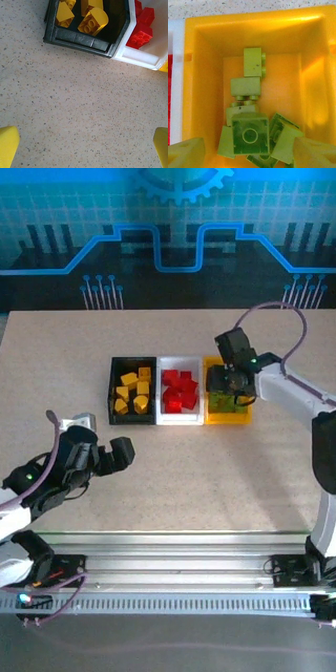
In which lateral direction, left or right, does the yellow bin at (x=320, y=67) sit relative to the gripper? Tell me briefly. Right, judging by the image.
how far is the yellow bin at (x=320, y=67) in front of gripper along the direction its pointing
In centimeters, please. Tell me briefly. 4.5 cm along the approach axis.
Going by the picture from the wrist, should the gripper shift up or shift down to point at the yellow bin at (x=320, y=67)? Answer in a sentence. Nudge it up.
